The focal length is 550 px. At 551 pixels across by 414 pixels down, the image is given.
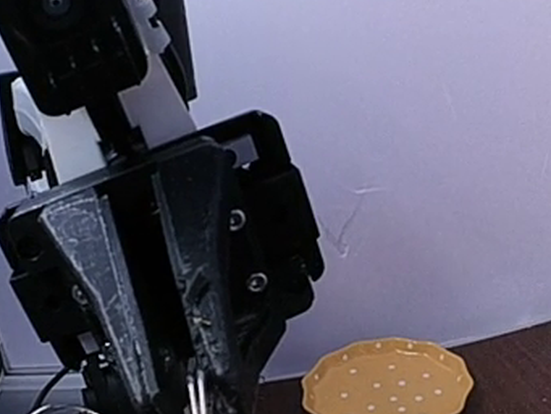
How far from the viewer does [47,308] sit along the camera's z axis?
16.6 centimetres

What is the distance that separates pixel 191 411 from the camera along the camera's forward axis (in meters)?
0.096

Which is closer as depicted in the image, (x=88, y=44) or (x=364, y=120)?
(x=88, y=44)

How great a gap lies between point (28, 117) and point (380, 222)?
0.457 m

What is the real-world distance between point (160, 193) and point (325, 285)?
606 mm

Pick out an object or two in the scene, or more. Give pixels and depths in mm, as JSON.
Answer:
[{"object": "yellow dotted plate", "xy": [386, 390], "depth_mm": 610}]

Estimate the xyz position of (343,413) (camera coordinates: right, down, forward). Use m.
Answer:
(0.079, 0.229, 0.582)

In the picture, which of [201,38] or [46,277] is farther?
[201,38]

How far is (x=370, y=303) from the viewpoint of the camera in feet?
2.445

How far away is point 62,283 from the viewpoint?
163 millimetres

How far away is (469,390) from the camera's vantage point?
561mm

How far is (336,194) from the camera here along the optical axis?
702mm

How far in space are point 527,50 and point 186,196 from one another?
0.677m

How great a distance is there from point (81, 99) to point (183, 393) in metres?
0.087

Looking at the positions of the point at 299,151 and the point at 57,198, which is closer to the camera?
the point at 57,198

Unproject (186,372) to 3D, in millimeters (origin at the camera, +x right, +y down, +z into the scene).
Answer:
(-17, 33, 103)

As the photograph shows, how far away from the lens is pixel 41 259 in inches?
6.20

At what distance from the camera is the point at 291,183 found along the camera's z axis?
0.589 ft
